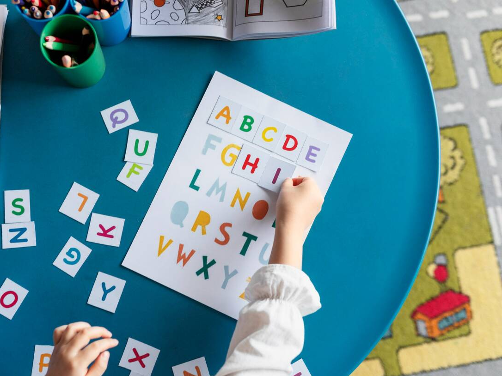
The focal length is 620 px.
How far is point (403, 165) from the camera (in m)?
0.828
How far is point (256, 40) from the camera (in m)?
0.848
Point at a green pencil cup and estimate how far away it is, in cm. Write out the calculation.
Position in the image: (84, 67)
Opposite edges: (54, 18), (93, 84)
Size in pixels = √((93 − 54)² + (84 − 18)²) = 77 px
Physical size ≈ 9.8 cm
Distance = focal length × physical size / size in pixels = 620 × 9.8 / 77 = 78.9 cm
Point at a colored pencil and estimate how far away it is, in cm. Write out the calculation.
Position in the image: (61, 46)
Opposite edges: (44, 45), (79, 48)
Size in pixels = √((79 − 44)² + (48 − 45)²) = 35 px
Physical size ≈ 4.4 cm
Distance = focal length × physical size / size in pixels = 620 × 4.4 / 35 = 77.9 cm
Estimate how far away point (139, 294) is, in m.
0.805
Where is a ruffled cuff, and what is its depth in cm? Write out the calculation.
Position in the image: (284, 288)
Opposite edges: (251, 278), (318, 297)
Size in pixels = √((318 − 251)² + (297 − 278)²) = 70 px
Physical size ≈ 8.6 cm
Distance = focal length × physical size / size in pixels = 620 × 8.6 / 70 = 76.2 cm
